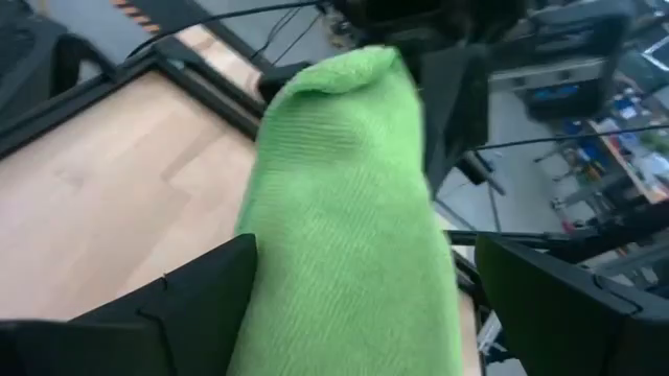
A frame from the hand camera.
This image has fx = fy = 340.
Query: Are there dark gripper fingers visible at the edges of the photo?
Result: Yes, dark gripper fingers are visible at the lower left and lower right edges.
Query: Does the surface at (513, 286) fall at a range of less than 5 centimetres from the camera?
Result: no
Query: Judging from the image, how far is the surface at (94, 172) from the surface at (630, 214)? Give it in centimeters. Spell it out.
Result: seventy-four centimetres
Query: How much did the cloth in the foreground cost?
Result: The price of the cloth cannot be determined from the photo.
Query: Which is further into the scene, the towel near (345, 209) or the surface at (431, 171)?
Result: the surface at (431, 171)
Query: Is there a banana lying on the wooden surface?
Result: No, there is no banana visible on the wooden surface.
